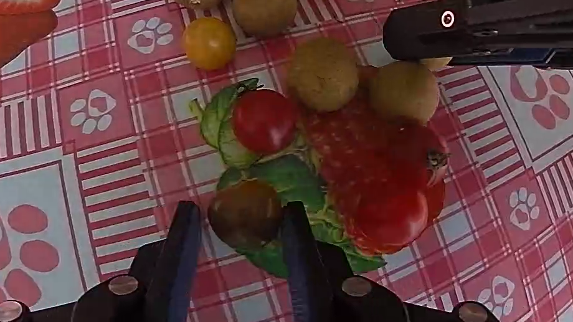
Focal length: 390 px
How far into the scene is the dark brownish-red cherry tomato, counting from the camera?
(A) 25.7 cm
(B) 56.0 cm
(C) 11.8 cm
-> C
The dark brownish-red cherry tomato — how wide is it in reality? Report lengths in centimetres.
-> 2.4 cm
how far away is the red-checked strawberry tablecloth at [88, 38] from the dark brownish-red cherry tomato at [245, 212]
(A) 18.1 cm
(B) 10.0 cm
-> B
